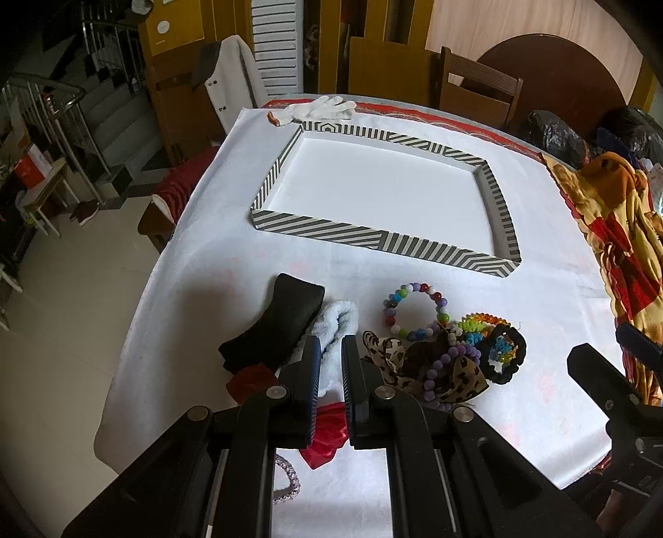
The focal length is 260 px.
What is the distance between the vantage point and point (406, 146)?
14.91 inches

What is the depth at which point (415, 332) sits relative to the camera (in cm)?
23.7

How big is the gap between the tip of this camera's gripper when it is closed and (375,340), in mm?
76

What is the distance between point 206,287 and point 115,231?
1697 millimetres

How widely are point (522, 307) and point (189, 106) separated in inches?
46.98

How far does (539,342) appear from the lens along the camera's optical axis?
23.7 cm

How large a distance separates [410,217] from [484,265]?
0.114 meters

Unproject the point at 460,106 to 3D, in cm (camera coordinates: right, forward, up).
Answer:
(50.9, 74.5, 68.1)

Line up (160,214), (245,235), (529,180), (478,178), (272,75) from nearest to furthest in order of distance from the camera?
(245,235)
(478,178)
(529,180)
(160,214)
(272,75)

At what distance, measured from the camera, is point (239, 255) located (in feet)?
0.916

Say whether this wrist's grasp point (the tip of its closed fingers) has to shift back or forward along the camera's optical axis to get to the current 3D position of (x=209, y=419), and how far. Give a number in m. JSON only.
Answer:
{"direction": "back", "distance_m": 0.068}

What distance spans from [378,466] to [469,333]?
157 mm

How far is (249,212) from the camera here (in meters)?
0.313

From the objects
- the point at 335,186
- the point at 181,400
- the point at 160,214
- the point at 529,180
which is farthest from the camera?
the point at 160,214

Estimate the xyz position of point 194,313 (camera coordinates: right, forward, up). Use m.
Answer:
(-0.147, 0.242, -0.038)

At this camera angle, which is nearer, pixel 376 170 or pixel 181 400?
pixel 181 400

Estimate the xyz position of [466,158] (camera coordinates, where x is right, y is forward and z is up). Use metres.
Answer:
(0.235, 0.364, 0.208)

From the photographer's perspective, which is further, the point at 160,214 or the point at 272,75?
the point at 272,75

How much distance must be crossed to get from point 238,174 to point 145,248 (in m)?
1.264

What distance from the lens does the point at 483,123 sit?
2.580 feet

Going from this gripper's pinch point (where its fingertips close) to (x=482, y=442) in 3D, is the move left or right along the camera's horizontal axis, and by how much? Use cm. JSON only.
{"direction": "right", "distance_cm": 4.3}

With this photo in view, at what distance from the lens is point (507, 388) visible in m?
0.211

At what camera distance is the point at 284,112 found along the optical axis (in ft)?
1.467

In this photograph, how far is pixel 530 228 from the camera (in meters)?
0.333

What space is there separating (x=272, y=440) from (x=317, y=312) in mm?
165

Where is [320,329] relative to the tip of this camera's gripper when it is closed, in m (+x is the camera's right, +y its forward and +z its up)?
(-0.009, 0.074, -0.007)

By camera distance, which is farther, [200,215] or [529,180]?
[529,180]
